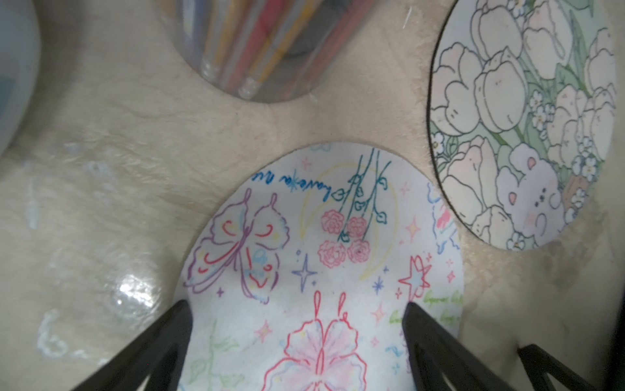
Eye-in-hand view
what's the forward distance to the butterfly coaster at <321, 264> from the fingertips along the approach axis I'd say 0.021 m.
